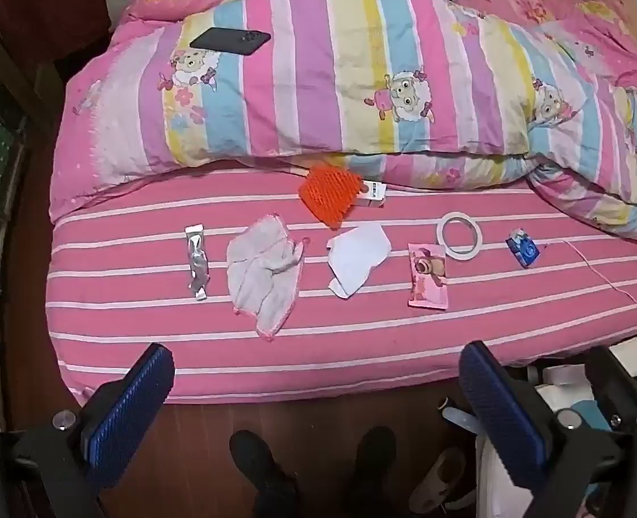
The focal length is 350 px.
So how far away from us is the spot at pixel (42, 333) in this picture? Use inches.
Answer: 41.0
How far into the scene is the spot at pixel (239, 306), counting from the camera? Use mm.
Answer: 588
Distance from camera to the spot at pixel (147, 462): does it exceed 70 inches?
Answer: No.
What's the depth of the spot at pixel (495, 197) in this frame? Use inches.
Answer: 27.9
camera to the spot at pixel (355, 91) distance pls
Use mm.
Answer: 587
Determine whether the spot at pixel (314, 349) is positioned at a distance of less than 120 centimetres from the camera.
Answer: Yes.
